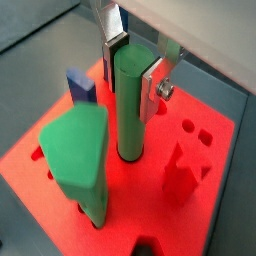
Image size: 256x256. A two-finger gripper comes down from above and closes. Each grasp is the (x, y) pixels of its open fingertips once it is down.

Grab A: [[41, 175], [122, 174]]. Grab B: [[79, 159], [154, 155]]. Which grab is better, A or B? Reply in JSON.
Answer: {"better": "A", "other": "finger_hits_object"}

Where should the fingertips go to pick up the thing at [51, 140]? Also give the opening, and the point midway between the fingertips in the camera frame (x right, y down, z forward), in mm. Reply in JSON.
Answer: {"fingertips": [[42, 193], [125, 141]], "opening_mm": 64, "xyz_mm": [-28, 20, 114]}

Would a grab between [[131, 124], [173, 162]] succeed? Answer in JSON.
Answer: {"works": false, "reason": "finger_hits_object"}

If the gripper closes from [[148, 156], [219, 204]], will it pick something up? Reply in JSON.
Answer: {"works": true}

